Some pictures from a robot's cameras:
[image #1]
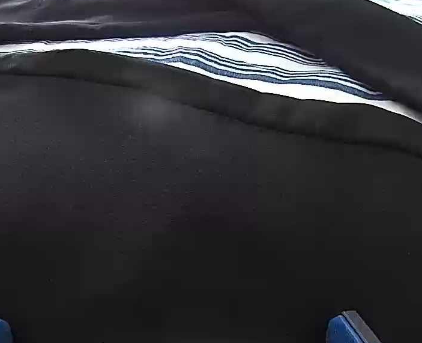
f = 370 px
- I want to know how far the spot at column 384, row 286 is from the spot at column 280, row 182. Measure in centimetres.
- The estimated distance from the spot at column 280, row 182 to the spot at column 384, row 286 is 4.7 cm.
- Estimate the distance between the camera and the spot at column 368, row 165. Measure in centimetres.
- The camera is separated from the spot at column 368, row 165 by 12.7 cm.
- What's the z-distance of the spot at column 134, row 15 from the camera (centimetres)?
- The picture puts the spot at column 134, row 15 at a depth of 23.4 cm.
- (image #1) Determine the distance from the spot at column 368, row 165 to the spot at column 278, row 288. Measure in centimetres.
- A straight line from the spot at column 368, row 165 to the spot at column 278, row 288 would be 6.0 cm long.
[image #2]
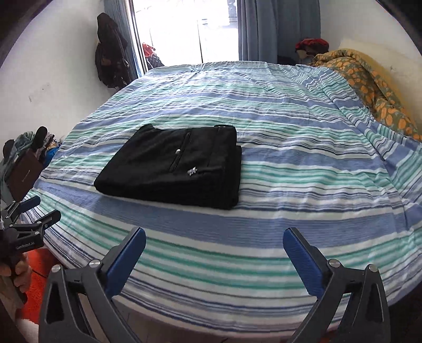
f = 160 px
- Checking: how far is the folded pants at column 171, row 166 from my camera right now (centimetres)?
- From where the picture was taken, the folded pants at column 171, row 166 are about 31.0 cm away.
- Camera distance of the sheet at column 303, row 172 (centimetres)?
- In camera coordinates, the sheet at column 303, row 172 has a depth of 31.9 cm.
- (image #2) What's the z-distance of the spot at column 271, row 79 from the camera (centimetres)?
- From where the picture was taken, the spot at column 271, row 79 is about 82.5 cm away.
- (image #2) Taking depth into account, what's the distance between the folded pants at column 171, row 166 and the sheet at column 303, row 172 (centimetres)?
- Measured in 3D, the distance from the folded pants at column 171, row 166 to the sheet at column 303, row 172 is 28.0 cm.
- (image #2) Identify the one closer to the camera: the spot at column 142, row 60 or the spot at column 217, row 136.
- When the spot at column 142, row 60 and the spot at column 217, row 136 are compared by distance to the camera, the closer is the spot at column 217, row 136.
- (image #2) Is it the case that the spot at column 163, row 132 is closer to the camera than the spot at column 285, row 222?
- No
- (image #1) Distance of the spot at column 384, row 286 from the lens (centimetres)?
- The distance between the camera and the spot at column 384, row 286 comes out to 9.6 cm.
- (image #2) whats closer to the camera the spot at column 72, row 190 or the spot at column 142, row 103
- The spot at column 72, row 190 and the spot at column 142, row 103 differ in depth, and the closer of them is the spot at column 72, row 190.
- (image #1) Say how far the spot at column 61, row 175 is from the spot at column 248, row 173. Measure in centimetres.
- The straight-line distance between the spot at column 61, row 175 and the spot at column 248, row 173 is 6.1 cm.
